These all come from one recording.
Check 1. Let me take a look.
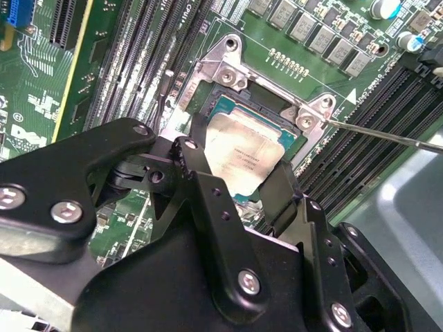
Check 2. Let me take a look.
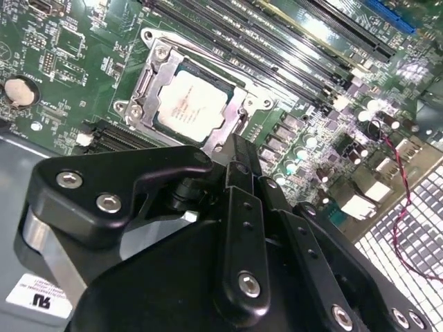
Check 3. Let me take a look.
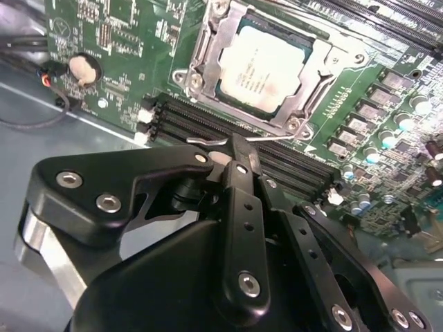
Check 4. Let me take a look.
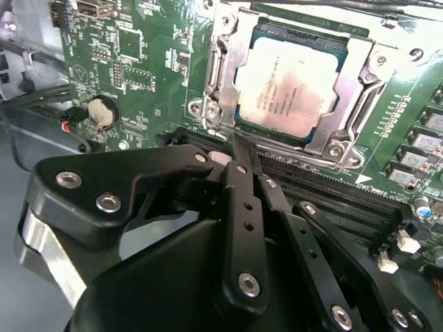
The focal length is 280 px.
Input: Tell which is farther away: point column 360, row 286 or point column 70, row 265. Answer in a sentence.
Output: Point column 360, row 286 is farther.
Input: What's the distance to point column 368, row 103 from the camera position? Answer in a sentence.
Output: I'd say 12.7 cm.
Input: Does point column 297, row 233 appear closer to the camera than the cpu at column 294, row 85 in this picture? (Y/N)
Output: Y.
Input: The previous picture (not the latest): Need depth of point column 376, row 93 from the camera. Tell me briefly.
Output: Roughly 15.6 cm.
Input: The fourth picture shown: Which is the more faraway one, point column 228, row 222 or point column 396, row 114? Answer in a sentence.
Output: Point column 396, row 114, it's more distant.
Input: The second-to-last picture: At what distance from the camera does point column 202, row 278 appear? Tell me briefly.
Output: 7.0 cm or so.
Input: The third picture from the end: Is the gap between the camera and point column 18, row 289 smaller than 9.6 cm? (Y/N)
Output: N.
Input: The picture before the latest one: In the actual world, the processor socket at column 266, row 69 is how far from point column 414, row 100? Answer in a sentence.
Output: It comes to 8.7 cm.
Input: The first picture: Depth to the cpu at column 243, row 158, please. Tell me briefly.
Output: Approximately 14.9 cm.
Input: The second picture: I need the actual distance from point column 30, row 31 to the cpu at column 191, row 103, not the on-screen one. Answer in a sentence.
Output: My estimate is 11.7 cm.
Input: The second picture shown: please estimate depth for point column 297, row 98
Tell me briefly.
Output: 20.3 cm or so.
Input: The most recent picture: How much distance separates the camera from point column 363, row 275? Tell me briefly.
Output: Looks like 9.3 cm.
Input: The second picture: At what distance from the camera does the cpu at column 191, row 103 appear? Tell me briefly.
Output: Roughly 19.7 cm.
